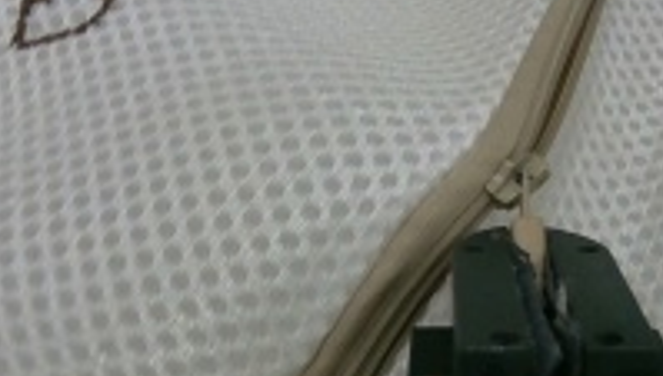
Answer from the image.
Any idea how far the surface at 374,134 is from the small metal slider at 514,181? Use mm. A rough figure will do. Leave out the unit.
29

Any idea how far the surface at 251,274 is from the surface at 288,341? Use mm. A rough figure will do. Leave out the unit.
13

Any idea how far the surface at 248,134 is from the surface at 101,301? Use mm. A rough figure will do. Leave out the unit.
40

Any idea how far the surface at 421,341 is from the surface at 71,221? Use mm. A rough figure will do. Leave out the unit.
69

